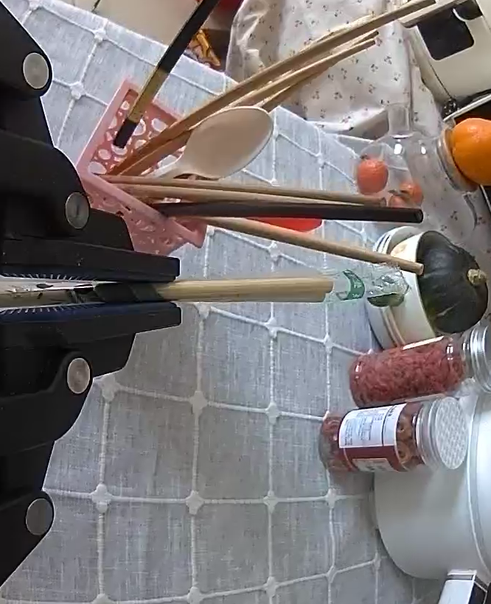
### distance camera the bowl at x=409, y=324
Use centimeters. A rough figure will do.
approximately 42 cm

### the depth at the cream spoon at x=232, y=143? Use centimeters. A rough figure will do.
approximately 24 cm

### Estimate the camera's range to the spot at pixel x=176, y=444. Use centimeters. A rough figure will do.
approximately 30 cm

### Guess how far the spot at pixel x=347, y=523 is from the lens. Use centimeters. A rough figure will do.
approximately 37 cm

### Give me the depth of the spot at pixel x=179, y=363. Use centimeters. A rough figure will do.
approximately 32 cm

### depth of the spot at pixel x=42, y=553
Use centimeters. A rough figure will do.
approximately 22 cm

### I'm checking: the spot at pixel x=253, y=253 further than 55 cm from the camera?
no

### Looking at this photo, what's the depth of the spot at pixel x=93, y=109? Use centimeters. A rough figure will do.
approximately 32 cm

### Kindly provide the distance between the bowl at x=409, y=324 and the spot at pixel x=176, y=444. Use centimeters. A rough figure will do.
approximately 25 cm

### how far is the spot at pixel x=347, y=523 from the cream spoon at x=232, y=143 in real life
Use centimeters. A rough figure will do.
approximately 33 cm

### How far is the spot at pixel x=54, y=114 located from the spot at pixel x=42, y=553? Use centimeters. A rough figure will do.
approximately 30 cm

